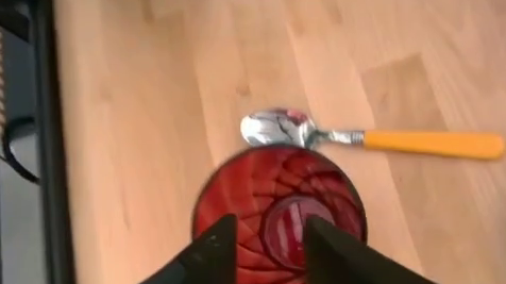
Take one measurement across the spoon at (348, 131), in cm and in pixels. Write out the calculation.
True size ≈ 19.4 cm
Edges: (240, 125), (504, 141)
Apparent size = √((504 − 240)² + (141 − 125)²) = 264 px
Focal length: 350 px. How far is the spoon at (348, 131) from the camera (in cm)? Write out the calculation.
Distance from the camera = focal length × true size ÷ apparent size = 350 × 19.4 ÷ 264 = 25.7 cm
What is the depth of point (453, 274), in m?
0.244
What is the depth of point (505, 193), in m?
0.243
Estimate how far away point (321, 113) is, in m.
0.292
